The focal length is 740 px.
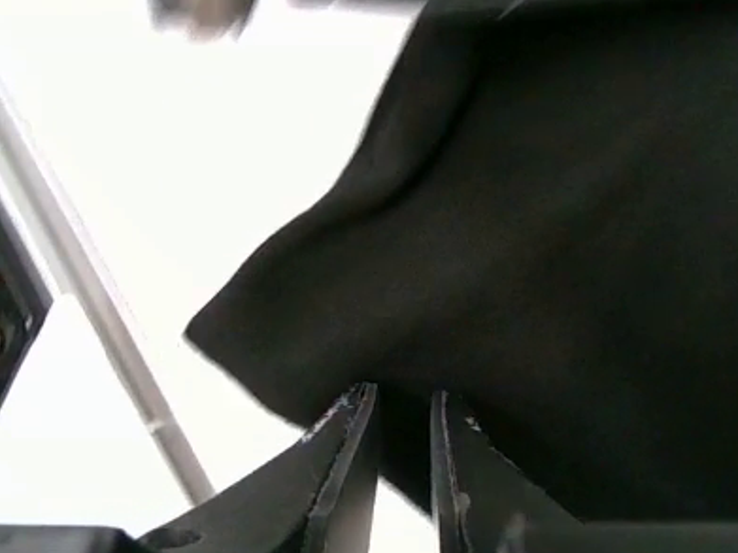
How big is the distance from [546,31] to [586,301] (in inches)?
2.13

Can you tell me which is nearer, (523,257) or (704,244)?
(704,244)

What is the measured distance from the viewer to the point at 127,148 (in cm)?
28.0

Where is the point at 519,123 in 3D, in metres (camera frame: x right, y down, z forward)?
(0.031, -0.031, 0.153)

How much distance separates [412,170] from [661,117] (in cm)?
5.5

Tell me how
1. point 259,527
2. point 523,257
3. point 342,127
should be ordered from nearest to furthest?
point 259,527, point 523,257, point 342,127

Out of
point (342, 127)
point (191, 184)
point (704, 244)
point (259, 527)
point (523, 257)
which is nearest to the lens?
point (259, 527)

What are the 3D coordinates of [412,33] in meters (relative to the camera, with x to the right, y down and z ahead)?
(0.010, -0.053, 0.164)

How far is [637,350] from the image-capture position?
5.56 inches

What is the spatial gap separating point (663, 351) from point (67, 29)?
0.260 metres

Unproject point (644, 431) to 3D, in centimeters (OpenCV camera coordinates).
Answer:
(5.5, 3.1, 14.1)

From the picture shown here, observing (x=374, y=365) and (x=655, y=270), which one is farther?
(x=374, y=365)

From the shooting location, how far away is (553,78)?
0.147m

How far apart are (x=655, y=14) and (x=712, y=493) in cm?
9.2

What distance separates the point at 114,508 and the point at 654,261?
0.259 meters

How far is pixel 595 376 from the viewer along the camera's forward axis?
14.5 centimetres

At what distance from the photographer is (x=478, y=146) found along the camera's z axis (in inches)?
6.28

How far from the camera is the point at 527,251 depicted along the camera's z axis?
0.501 feet

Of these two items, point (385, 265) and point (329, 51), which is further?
point (329, 51)

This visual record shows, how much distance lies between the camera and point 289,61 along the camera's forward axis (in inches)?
8.57

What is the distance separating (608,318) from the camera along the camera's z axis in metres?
0.144

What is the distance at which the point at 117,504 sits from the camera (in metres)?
0.311
